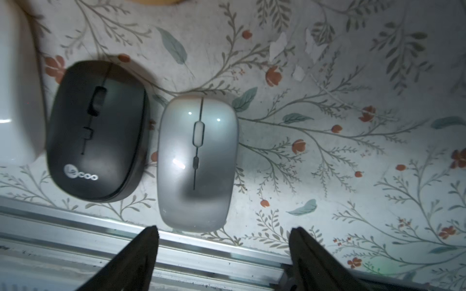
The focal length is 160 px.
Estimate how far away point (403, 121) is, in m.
0.135
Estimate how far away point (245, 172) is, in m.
0.146
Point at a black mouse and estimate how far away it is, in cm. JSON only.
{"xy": [97, 134], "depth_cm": 10.9}
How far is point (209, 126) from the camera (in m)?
0.114
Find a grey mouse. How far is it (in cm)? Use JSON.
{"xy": [198, 134], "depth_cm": 11.4}
